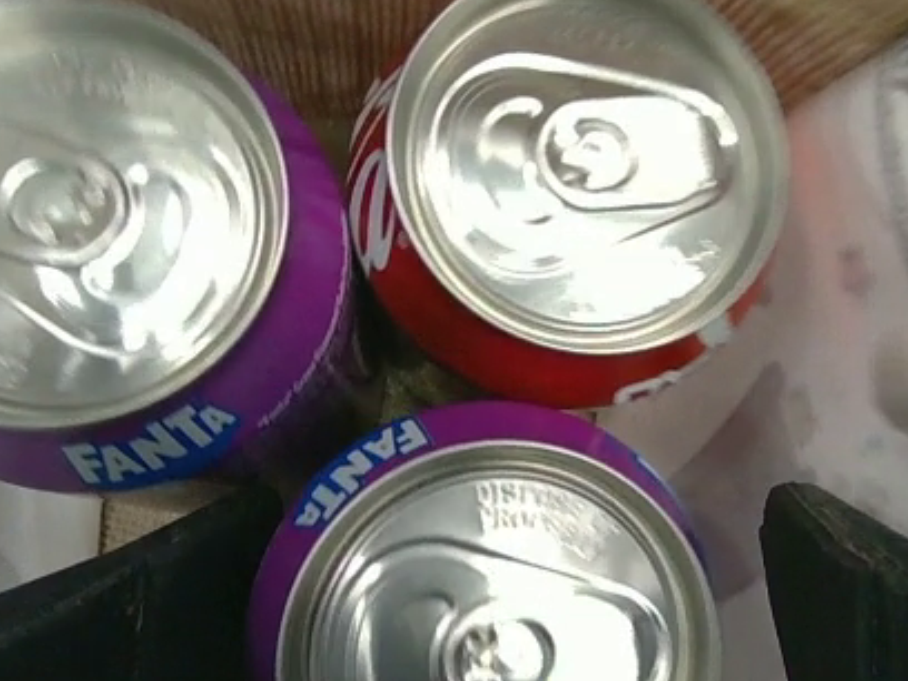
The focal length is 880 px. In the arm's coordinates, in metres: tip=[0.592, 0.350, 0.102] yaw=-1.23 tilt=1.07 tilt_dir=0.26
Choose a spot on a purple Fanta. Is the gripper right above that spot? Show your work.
Purple Fanta: pixel (492, 662)
Spot straight below the gripper: (523, 498)
Offset right in the image ≈ -0.009 m
Offset up in the image ≈ -0.022 m
Image right, in the arm's axes = (cos(yaw), sin(yaw)) = (cos(-1.23), sin(-1.23)) = (0.334, -0.942)
Image up, in the arm's axes = (-sin(yaw), cos(yaw)) = (0.942, 0.334)
Move = offset right * image right + offset up * image up = -0.009 * (0.334, -0.942) + (-0.022) * (0.942, 0.334) = (-0.024, 0.001) m
New position = tip + move = (0.592, 0.350) + (-0.024, 0.001) = (0.568, 0.351) m
Length of the move = sqrt((-0.024)^2 + 0.001^2) = 0.024 m
Lined up (within 0.02 m)? 0.024 >= 0.02, so no
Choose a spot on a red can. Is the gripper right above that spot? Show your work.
Red can: pixel (581, 159)
Spot straight below the gripper: (523, 498)
Offset right in the image ≈ 0.002 m
Offset up in the image ≈ 0.043 m
Image right, in the arm's axes = (cos(yaw), sin(yaw)) = (cos(-1.23), sin(-1.23)) = (0.334, -0.942)
Image up, in the arm's axes = (-sin(yaw), cos(yaw)) = (0.942, 0.334)
Move = offset right * image right + offset up * image up = 0.002 * (0.334, -0.942) + 0.043 * (0.942, 0.334) = (0.041, 0.012) m
New position = tip + move = (0.592, 0.350) + (0.041, 0.012) = (0.633, 0.362) m
Length of the move = sqrt(0.041^2 + 0.012^2) = 0.043 m
Lined up (within 0.02 m)? 0.043 >= 0.02, so no
